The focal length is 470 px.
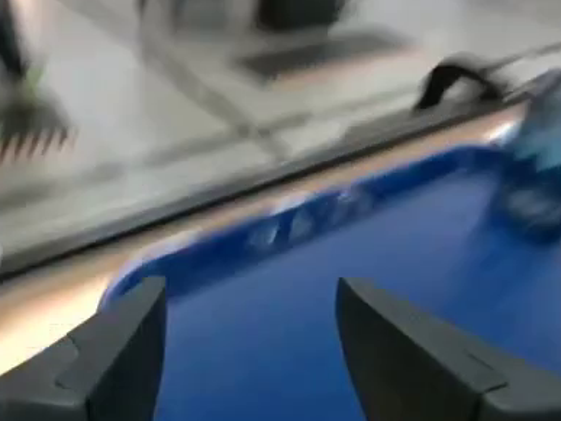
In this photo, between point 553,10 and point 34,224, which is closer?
point 34,224

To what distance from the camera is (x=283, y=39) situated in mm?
3322

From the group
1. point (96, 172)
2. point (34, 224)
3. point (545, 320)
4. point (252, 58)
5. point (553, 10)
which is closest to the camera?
point (545, 320)

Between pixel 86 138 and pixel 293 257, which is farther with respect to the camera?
pixel 86 138

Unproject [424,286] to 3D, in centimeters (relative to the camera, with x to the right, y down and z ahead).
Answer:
(10.4, 5.6, 36.3)

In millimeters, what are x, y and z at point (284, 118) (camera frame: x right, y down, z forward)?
(12, -465, 2407)

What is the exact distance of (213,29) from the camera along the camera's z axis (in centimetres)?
341.5

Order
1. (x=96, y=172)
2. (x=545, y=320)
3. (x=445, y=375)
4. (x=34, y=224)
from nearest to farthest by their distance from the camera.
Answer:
(x=445, y=375), (x=545, y=320), (x=34, y=224), (x=96, y=172)

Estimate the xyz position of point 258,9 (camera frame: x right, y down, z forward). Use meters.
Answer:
(-0.167, -1.435, 3.375)

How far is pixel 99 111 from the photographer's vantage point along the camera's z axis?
229.9 centimetres

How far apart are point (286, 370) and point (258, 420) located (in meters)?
0.037

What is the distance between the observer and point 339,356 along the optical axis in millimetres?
302

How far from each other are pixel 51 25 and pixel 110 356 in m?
3.803

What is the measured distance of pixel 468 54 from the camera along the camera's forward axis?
132.09 inches

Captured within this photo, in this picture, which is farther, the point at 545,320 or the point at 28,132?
the point at 28,132

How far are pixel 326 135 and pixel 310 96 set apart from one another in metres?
0.428

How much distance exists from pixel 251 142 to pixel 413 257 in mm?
1873

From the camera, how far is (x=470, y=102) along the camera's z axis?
608mm

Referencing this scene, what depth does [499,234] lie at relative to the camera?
1.401ft

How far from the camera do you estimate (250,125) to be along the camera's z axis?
234.5 cm

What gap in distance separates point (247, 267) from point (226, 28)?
3433 millimetres

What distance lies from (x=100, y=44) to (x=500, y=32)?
2958 millimetres

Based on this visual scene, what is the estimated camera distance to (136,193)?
1.803 meters
